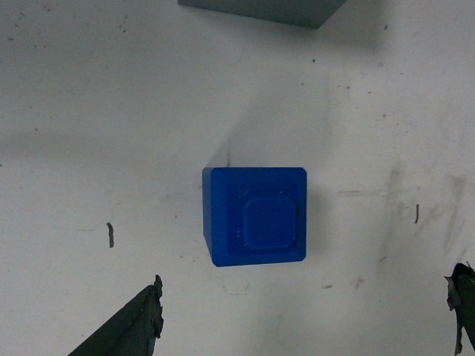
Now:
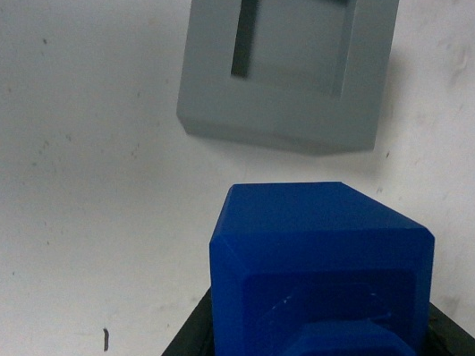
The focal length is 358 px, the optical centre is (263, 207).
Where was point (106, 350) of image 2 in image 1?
[111, 246]
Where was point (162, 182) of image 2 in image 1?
[156, 60]
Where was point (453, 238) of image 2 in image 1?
[450, 114]
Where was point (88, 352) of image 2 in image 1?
[93, 250]
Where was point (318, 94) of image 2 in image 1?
out of view
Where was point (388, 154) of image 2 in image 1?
[383, 28]
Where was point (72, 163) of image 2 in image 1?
[54, 39]
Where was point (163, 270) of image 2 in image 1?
[165, 156]
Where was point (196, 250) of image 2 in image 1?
[198, 134]
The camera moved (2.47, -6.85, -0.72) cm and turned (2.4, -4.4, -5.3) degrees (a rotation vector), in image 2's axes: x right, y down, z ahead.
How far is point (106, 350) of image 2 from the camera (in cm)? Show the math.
Match in image 1: (111, 246)
Lens distortion: small
With the camera's turn undone = (111, 246) rotated by (-2.4, 4.4, 5.3) degrees = (138, 247)
Parallax in y = 247 - 350 = -103 px
Pixels from centre = 247 - 207 = 40 px
Depth = (focal length · move down - pixels from centre · move ahead) / parallax = (358 · (-6.85) - 40 · (-0.72)) / (-103) = (-2452.3 - (-28.8)) / (-103) = -2423.5 / (-103) = 23.5 cm
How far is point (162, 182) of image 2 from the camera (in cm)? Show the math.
Match in image 1: (156, 60)
Lens distortion: small
With the camera's turn undone = (156, 60) rotated by (-2.4, 4.4, 5.3) degrees = (200, 72)
Parallax in y = 72 - 182 = -110 px
Pixels from centre = 72 - 207 = -135 px
Depth = (focal length · move down - pixels from centre · move ahead) / parallax = (358 · (-6.85) - (-135) · (-0.72)) / (-110) = (-2452.3 - 97.2) / (-110) = -2549.5 / (-110) = 23.2 cm
